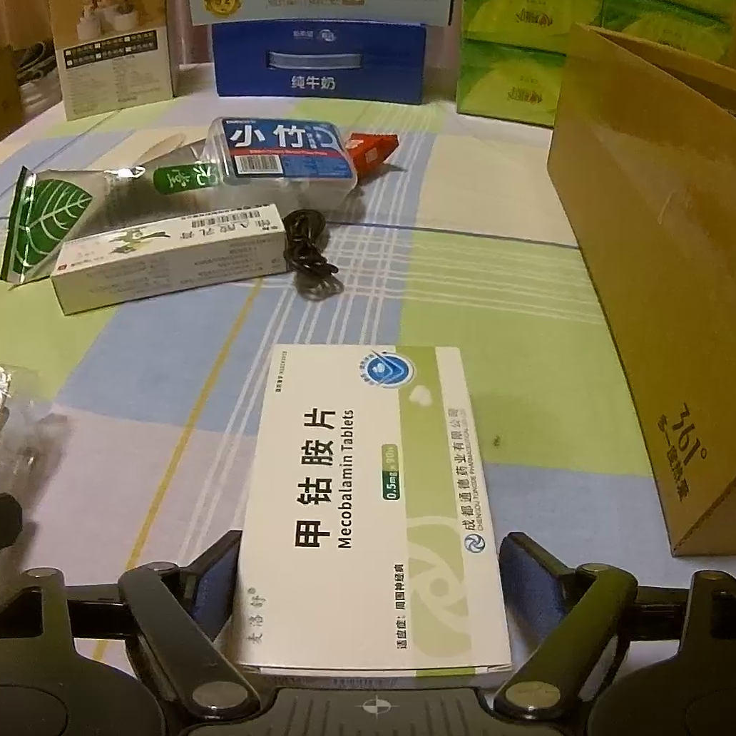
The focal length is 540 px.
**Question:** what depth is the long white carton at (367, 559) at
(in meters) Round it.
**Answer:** The depth is 0.12 meters.

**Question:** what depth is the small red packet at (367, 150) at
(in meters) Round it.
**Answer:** The depth is 0.33 meters.

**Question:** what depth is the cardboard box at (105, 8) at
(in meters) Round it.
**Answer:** The depth is 0.39 meters.

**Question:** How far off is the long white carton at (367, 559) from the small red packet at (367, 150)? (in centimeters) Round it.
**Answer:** ~30 centimeters

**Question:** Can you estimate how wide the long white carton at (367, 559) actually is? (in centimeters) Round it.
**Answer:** 6 centimeters wide.

